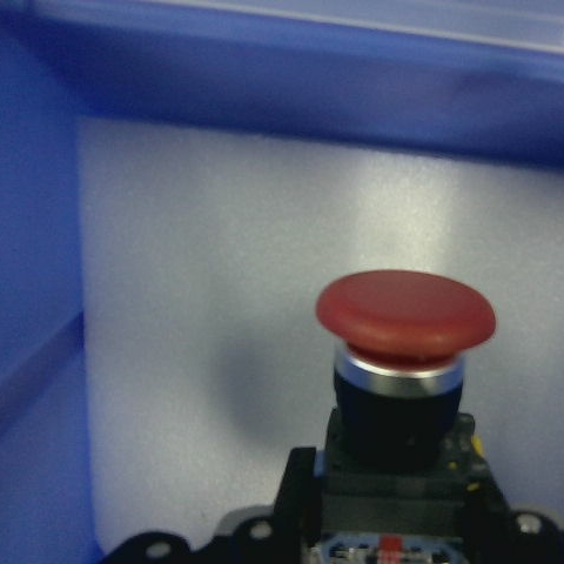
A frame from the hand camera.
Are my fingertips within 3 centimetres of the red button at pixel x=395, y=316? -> No.
